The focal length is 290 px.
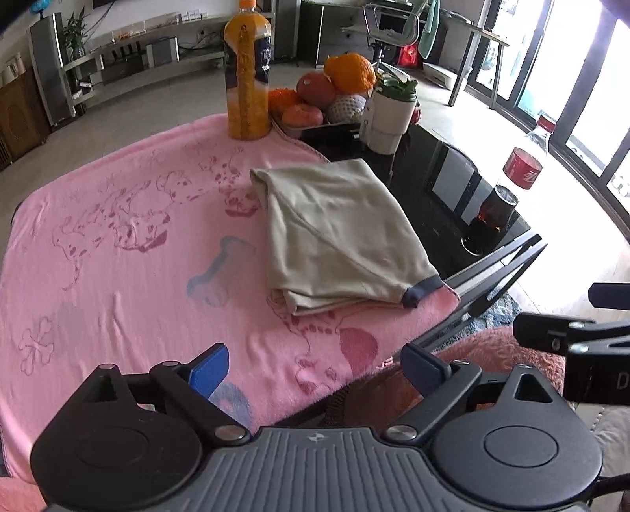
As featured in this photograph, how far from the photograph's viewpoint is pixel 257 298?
35.0cm

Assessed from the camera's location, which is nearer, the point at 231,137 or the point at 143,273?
the point at 143,273

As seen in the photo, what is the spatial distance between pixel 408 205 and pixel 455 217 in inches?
3.64

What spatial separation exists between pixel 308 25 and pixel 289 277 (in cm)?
235.3

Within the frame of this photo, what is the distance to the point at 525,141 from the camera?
1.140 ft

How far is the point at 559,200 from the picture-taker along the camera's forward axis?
129.3 centimetres

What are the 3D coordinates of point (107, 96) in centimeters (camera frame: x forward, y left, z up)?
(150.5, 162.3, 140.7)

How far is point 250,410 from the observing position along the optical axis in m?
0.275

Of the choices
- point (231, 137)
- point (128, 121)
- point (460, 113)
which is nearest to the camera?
point (231, 137)

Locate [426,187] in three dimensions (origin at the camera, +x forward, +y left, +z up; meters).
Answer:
(0.513, -0.208, 0.172)

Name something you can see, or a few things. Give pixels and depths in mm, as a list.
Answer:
- pink towel [118,256]: 361 mm
- folded beige garment [339,236]: 387 mm

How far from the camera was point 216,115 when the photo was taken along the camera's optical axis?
58.1 centimetres

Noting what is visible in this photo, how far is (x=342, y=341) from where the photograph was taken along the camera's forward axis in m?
0.329

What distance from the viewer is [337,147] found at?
0.554 metres

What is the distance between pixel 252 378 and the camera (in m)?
0.295

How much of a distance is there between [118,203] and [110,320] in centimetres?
23.9

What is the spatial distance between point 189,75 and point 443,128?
1.955m
